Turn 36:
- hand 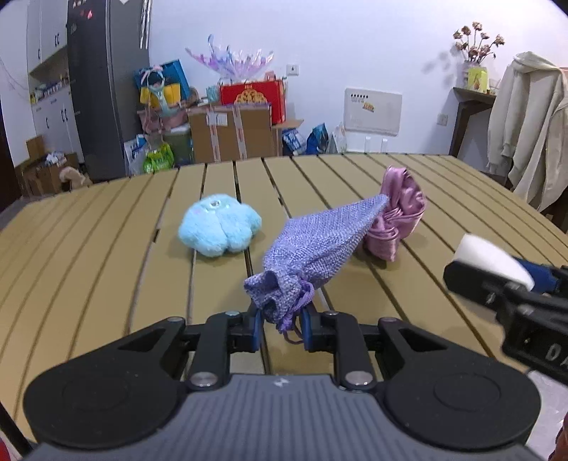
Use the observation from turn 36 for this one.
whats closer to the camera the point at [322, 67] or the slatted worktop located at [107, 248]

slatted worktop located at [107, 248]

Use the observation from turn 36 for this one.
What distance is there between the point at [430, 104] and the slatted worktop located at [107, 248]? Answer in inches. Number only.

86.2

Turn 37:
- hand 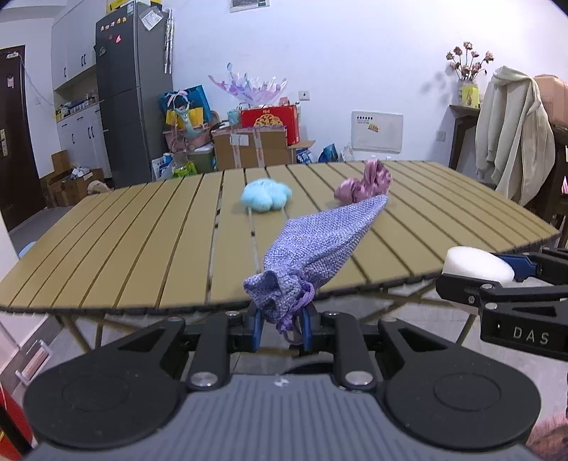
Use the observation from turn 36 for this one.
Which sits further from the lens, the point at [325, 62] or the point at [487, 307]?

point at [325, 62]

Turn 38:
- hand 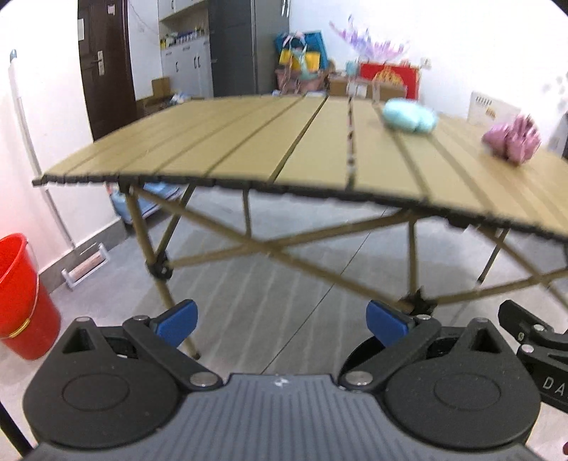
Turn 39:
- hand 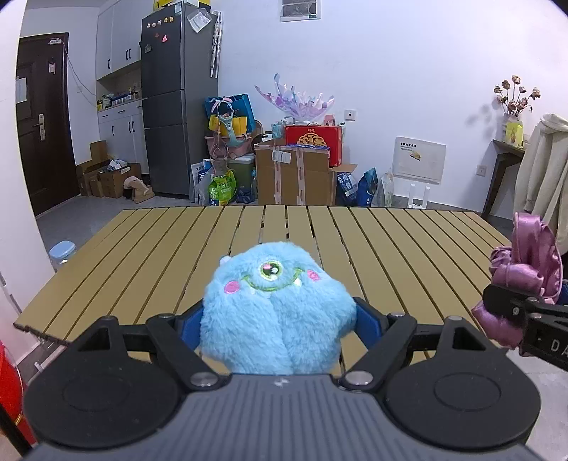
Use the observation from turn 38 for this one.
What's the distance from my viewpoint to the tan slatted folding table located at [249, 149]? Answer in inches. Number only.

10.4

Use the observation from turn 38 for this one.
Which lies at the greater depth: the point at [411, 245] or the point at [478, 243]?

point at [478, 243]

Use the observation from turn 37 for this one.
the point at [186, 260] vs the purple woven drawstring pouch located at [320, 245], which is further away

point at [186, 260]

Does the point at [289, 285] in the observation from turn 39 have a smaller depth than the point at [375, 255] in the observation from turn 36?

Yes

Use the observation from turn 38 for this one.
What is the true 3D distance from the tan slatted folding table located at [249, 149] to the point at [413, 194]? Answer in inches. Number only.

6.6

